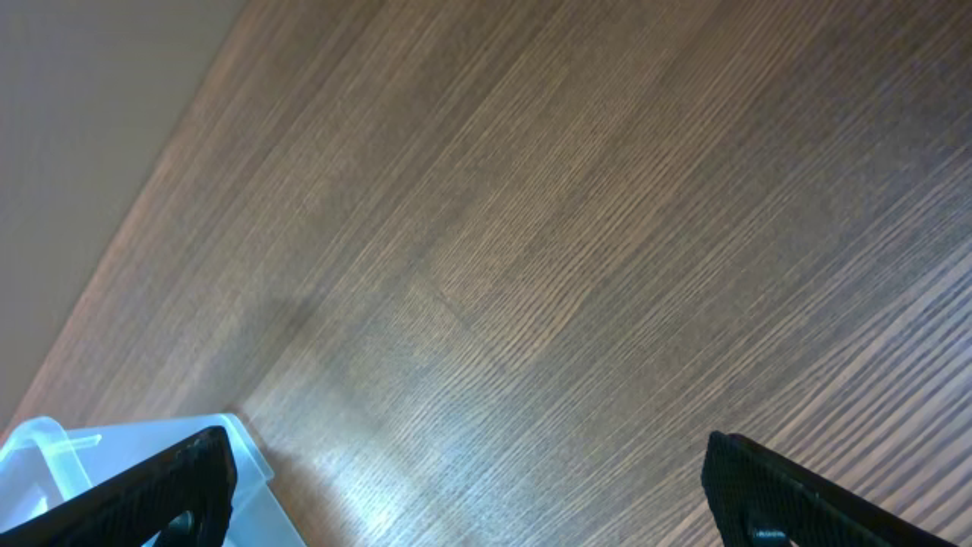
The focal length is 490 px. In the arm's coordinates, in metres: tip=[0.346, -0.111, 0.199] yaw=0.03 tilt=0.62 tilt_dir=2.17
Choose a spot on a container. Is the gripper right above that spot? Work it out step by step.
Container: pixel (58, 462)
Where the gripper would land: (612, 358)
Gap right in the picture ≈ -0.286 m
Gap up in the picture ≈ -0.058 m
Picture right, in the arm's axes = (cos(yaw), sin(yaw)) = (cos(0.03), sin(0.03)) = (1.000, 0.030)
Picture up, in the arm's axes = (-sin(yaw), cos(yaw)) = (-0.030, 1.000)
Move = gap right × picture right + gap up × picture up = -0.286 × (1.000, 0.030) + (-0.058) × (-0.030, 1.000) = (-0.284, -0.067) m
Goal = tip + move = (0.346, -0.111) + (-0.284, -0.067) = (0.062, -0.178) m
Distance to move = √((-0.284)² + (-0.067)²) = 0.292 m
Lined up (within 0.02 m)? 0.292 ≥ 0.02, so no
